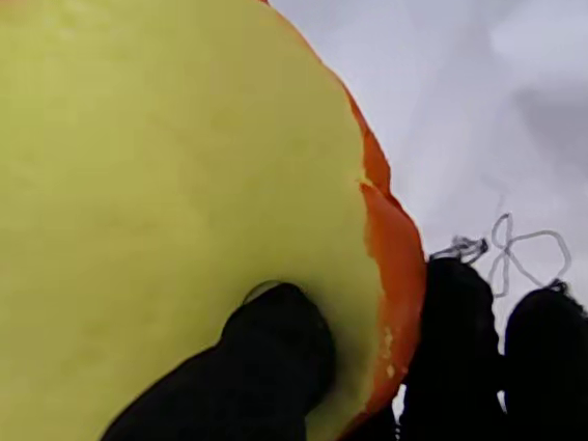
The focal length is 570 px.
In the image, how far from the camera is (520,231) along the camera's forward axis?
2.234 feet

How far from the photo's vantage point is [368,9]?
75.7 cm

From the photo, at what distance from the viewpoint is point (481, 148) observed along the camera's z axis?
73.7cm

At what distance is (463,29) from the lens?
2.450ft

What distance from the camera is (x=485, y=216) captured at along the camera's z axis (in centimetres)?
71.7

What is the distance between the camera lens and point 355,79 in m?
0.776

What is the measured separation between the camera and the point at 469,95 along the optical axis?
74.9cm

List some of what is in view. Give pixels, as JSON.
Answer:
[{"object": "slice", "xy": [93, 196]}]

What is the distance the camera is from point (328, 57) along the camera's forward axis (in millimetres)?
776
